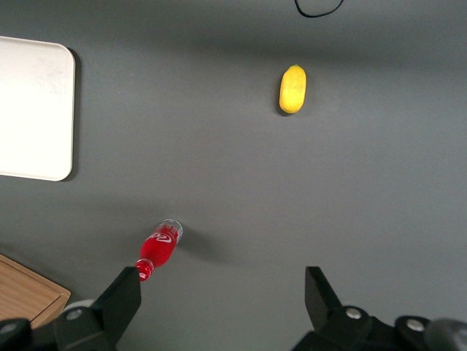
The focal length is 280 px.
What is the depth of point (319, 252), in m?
0.613
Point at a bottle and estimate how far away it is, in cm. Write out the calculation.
Location: (157, 248)
Edge pixels: (146, 240), (168, 259)
Apparent size = sqrt((168 - 146)**2 + (259 - 240)**2) = 29 px
Actual size ~ 5.1 cm
Depth = focal length * actual size / apparent size = 280 * 5.1 / 29 = 49.2 cm
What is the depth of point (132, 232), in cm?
60.2
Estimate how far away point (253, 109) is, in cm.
56.5
